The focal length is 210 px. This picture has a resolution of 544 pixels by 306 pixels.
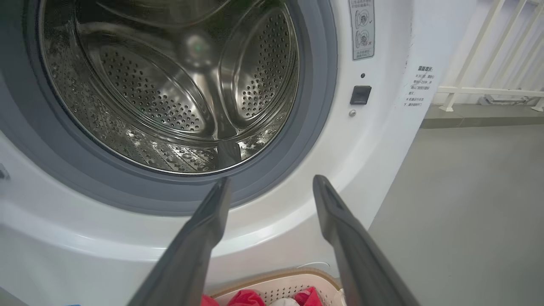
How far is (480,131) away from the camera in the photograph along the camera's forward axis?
1236 mm

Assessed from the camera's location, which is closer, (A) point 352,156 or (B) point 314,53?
(B) point 314,53

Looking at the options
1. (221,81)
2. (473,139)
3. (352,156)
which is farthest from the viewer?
(473,139)

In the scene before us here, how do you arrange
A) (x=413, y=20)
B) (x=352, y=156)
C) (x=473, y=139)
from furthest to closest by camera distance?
(x=473, y=139) > (x=352, y=156) > (x=413, y=20)

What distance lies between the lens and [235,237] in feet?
1.10

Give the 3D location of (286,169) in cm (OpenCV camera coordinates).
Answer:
(2.1, 3.2, 28.2)

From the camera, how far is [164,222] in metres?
0.29

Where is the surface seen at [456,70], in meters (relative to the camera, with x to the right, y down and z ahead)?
(1.165, -0.475, 1.230)

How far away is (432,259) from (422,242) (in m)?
0.06

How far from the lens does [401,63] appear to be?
0.22 metres

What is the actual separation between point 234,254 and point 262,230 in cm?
6.0

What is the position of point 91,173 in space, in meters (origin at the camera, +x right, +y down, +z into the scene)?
(-0.212, 0.032, 0.234)

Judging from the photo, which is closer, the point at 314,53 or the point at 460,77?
the point at 314,53

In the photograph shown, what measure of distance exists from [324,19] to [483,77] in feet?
5.75

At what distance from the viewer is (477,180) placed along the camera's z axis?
858mm

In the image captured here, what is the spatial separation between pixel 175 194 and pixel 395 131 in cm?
31.1

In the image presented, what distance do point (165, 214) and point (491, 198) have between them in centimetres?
115.0

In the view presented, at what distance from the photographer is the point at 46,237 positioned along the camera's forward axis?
0.783 ft

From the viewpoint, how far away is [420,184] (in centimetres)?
83.5

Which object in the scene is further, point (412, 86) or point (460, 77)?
point (460, 77)

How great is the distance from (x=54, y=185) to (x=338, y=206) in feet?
1.03

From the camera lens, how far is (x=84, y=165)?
233mm

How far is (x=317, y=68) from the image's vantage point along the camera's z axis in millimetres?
216
